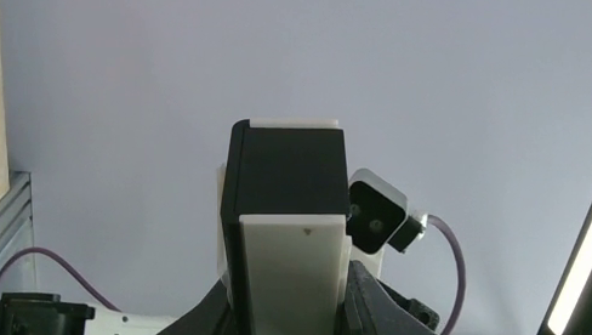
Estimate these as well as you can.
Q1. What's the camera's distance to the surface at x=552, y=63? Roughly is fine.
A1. approx. 0.81 m

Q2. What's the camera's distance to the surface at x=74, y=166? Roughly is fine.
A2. approx. 0.79 m

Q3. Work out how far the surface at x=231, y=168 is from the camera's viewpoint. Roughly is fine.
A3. approx. 0.10 m

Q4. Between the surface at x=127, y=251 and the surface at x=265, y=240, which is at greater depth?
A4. the surface at x=127, y=251

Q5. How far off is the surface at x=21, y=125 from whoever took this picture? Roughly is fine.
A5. approx. 0.76 m

